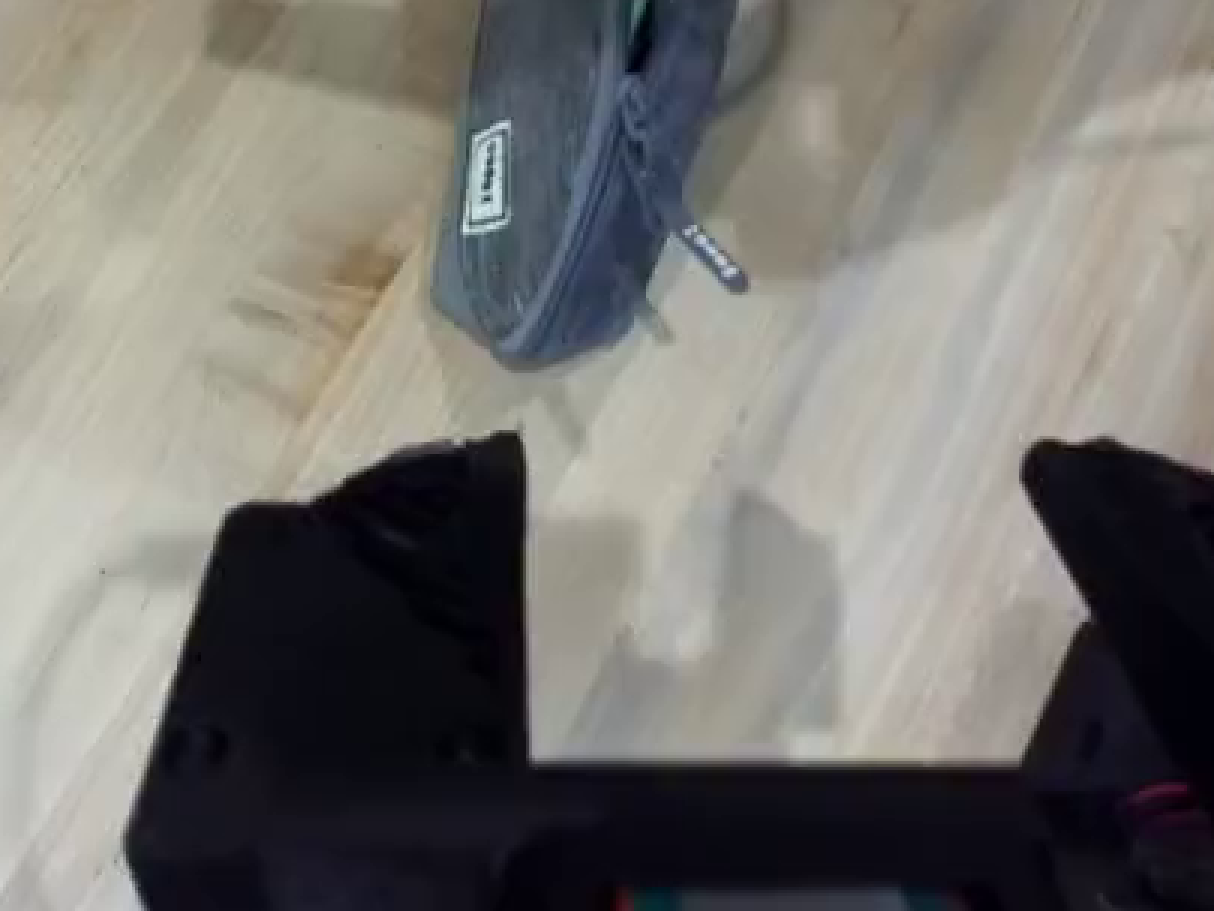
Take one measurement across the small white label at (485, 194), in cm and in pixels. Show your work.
Physical size ≈ 3.4 cm
Endpoints: (485, 130), (485, 233)
Size in the image = 233 - 130 = 103 px
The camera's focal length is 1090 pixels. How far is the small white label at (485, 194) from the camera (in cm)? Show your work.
Distance = focal length · physical size / size in the image = 1090 · 3.4 / 103 = 36.0 cm
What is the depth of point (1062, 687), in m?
0.40
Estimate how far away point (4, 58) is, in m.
0.41
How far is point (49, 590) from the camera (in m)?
0.37
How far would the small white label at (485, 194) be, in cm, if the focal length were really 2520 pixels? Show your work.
Distance = focal length · physical size / size in the image = 2520 · 3.4 / 103 = 83.2 cm
